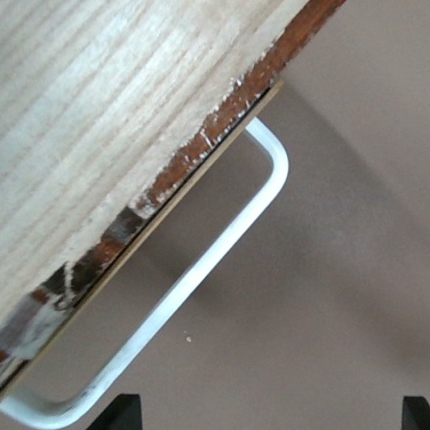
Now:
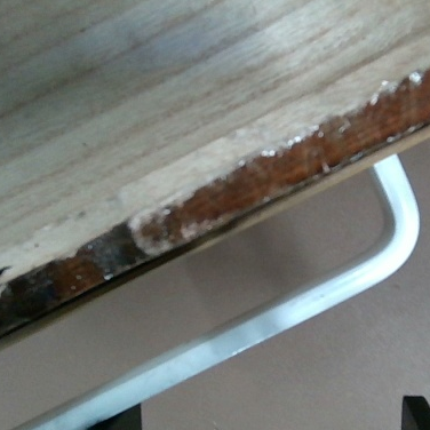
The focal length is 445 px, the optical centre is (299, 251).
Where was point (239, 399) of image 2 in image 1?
[196, 306]
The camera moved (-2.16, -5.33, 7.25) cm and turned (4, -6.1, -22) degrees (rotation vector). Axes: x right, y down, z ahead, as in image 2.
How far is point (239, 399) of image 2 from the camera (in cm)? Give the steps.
Match in image 1: (196, 306)
Lens distortion: small
Corrected for the turn = (196, 306) rotated by (-4, 6.1, 22) degrees = (225, 302)
Parallax in y = 302 - 399 = -97 px
Pixels from centre = 302 - 251 = 51 px
Depth = (focal length * move down - pixels from centre * move ahead) / parallax = (445 * (-5.33) - 51 * 7.25) / (-97) = (-2371.85 - 369.75) / (-97) = -2741.6 / (-97) = 28.3 cm
